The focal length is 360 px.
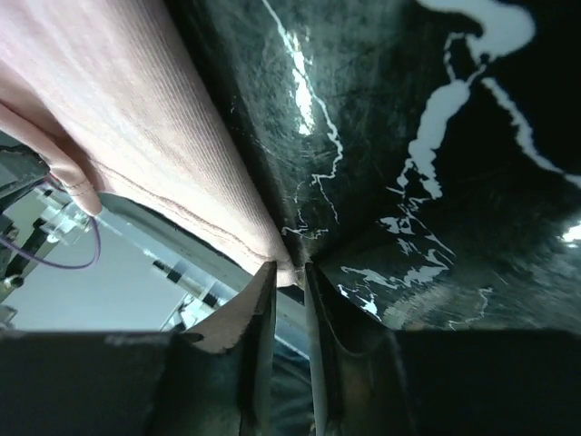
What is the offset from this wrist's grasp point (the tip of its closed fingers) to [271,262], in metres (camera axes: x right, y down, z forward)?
(-0.007, -0.003, -0.008)

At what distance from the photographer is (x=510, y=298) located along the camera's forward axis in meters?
0.081

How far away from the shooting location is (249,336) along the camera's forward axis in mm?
71

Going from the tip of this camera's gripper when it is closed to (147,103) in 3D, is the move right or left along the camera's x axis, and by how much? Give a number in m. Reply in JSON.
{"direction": "left", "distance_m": 0.034}

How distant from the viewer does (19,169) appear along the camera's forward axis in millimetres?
176

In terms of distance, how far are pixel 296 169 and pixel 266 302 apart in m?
0.038

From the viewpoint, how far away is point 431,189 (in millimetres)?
65

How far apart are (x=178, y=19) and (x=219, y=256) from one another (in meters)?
0.224

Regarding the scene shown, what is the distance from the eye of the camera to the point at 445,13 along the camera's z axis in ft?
0.126

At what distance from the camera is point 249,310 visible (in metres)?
0.091

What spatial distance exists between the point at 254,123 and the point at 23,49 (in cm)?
8.3

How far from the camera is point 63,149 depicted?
0.610 feet

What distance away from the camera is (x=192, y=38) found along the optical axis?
0.222ft

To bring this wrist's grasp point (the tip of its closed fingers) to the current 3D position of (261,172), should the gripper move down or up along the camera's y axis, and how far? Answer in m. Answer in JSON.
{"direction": "up", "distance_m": 0.033}

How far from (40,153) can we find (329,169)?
0.168 metres

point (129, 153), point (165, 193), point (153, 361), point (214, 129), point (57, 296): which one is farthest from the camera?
point (57, 296)

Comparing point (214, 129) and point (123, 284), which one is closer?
point (214, 129)

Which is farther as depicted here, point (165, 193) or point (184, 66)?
point (165, 193)

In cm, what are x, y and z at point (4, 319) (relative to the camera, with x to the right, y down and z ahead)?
(-67.1, 22.6, 81.6)

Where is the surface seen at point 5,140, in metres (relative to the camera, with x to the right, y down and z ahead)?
(-0.154, -0.043, 0.187)

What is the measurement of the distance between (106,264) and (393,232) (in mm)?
2418

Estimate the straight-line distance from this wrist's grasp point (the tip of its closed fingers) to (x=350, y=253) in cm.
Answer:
4.1

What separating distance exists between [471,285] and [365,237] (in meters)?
0.029

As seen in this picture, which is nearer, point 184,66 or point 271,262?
point 184,66

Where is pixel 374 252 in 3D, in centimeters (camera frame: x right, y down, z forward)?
(2.3, 0.9, 10.2)

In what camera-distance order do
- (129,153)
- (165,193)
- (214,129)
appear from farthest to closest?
(165,193)
(129,153)
(214,129)

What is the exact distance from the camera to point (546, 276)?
0.067 m
